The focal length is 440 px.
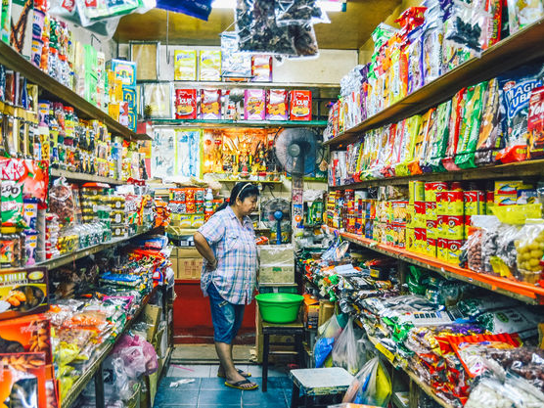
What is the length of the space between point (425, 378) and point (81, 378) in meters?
1.60

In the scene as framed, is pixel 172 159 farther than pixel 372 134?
Yes

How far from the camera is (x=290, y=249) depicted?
16.5 ft

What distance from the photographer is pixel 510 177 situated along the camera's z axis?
219 centimetres

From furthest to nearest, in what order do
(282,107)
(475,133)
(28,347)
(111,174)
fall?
1. (282,107)
2. (111,174)
3. (475,133)
4. (28,347)

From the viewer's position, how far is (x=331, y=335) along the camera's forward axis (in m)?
4.00

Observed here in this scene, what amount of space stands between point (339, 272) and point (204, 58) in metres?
3.49

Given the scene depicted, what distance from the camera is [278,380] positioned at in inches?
182

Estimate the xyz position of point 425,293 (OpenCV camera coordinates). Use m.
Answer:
(1.00, 0.58, 2.94)

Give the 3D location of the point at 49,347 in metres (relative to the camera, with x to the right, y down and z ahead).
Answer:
(-0.79, 0.51, 1.56)

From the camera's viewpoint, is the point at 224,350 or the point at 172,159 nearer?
the point at 224,350

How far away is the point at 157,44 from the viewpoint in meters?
6.02

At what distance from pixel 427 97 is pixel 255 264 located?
2.39 metres

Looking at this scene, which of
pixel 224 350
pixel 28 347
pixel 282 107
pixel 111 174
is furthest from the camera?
pixel 282 107

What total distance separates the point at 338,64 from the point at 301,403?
15.0ft

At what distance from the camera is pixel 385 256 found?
4.11 metres

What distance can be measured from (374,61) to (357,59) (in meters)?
2.99

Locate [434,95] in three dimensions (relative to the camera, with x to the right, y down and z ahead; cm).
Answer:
(100, -67, 276)

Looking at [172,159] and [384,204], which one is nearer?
[384,204]

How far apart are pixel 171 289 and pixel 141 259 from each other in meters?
1.21

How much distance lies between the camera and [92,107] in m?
2.84

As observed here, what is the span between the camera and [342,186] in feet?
17.3

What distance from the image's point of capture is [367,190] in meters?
4.56
